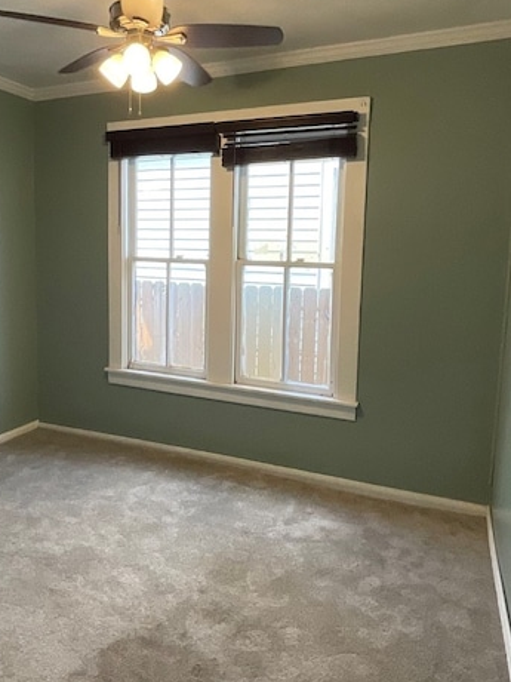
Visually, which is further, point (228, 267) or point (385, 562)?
point (228, 267)

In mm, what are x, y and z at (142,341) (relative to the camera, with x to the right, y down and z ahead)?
(-793, -5, 3956)

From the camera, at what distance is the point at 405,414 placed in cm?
330

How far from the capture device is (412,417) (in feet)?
10.8

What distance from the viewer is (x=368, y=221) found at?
3.20m

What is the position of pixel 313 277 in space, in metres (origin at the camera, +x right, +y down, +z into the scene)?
(0.33, -0.39, 3.43)

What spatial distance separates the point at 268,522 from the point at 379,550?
1.85 ft

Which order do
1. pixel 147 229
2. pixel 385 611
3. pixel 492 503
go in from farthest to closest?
pixel 147 229 → pixel 492 503 → pixel 385 611

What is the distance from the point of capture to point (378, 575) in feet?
8.64

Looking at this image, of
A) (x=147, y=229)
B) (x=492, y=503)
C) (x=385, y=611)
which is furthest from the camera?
(x=147, y=229)

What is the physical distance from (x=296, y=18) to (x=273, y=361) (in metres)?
1.92

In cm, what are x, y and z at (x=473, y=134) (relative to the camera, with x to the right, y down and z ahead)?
(110, -106, 294)

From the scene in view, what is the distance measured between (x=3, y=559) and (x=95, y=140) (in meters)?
2.61

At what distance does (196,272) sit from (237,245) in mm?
365

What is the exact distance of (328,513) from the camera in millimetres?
3169

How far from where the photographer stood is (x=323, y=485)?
3.51 metres

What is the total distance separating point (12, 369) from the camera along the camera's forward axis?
4009 millimetres

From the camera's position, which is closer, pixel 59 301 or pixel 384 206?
pixel 384 206

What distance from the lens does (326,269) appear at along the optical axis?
3378mm

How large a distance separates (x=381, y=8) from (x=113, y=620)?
285cm

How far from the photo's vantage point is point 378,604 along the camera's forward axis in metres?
2.44

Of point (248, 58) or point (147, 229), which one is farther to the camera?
point (147, 229)

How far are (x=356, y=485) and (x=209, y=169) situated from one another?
2084 millimetres
